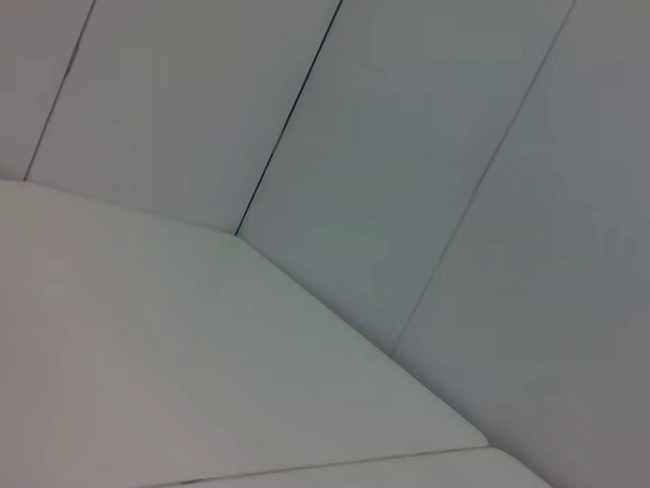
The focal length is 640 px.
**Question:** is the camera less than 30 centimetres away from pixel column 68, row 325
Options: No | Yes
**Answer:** No

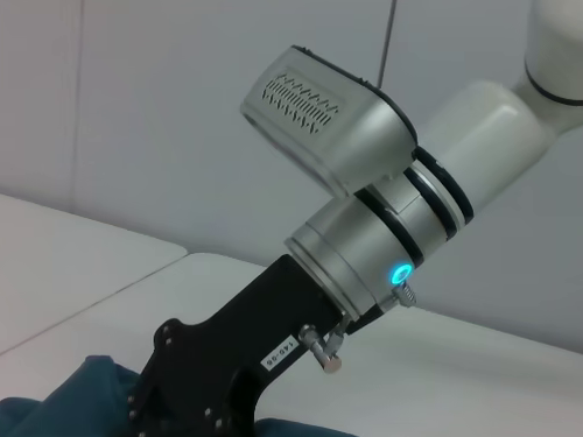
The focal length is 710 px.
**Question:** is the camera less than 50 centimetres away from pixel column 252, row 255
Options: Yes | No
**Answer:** No

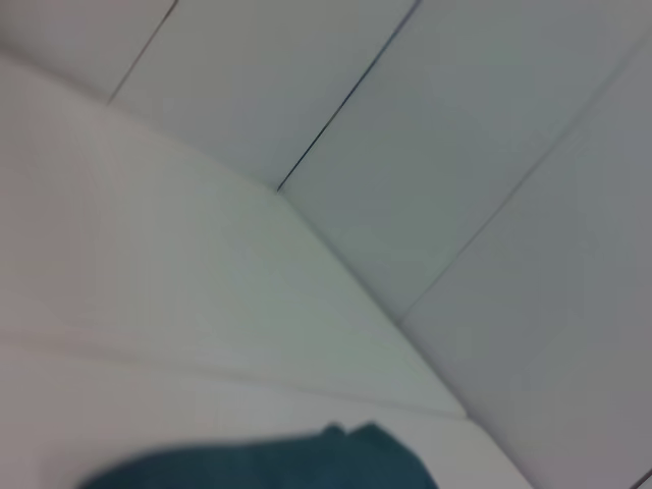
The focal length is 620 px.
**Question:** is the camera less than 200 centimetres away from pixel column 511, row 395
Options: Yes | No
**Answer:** Yes

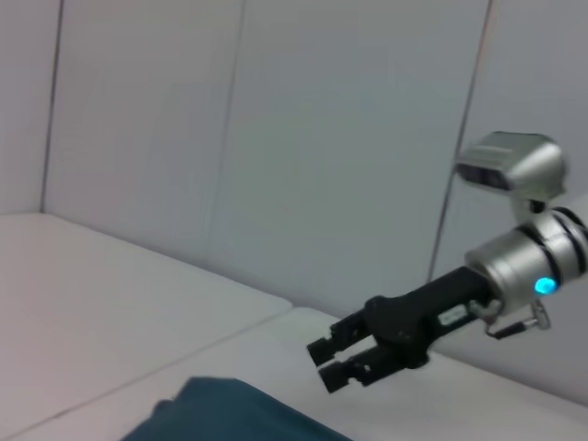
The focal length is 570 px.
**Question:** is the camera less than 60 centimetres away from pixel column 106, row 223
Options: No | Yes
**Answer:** No

